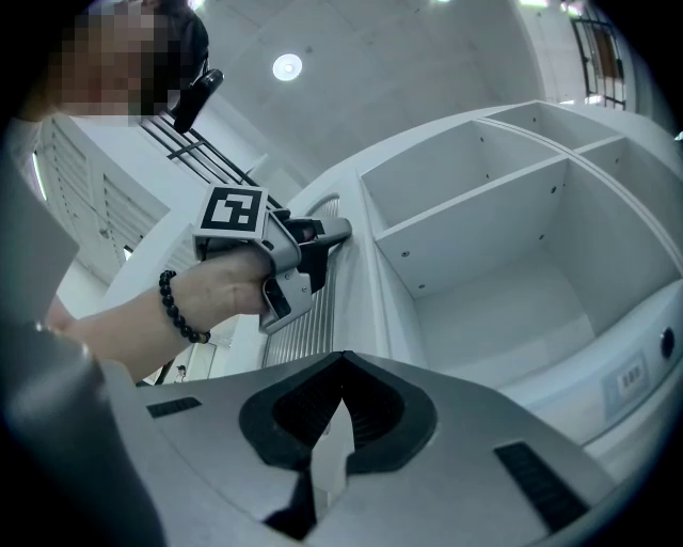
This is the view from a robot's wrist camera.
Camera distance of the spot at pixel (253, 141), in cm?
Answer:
approximately 244.6 cm
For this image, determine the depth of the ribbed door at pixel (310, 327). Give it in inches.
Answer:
approximately 9.5 in
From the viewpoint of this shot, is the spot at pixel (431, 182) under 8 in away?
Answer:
nope
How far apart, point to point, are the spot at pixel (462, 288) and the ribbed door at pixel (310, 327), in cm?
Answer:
approximately 36.0 cm
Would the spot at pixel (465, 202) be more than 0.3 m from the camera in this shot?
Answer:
nope
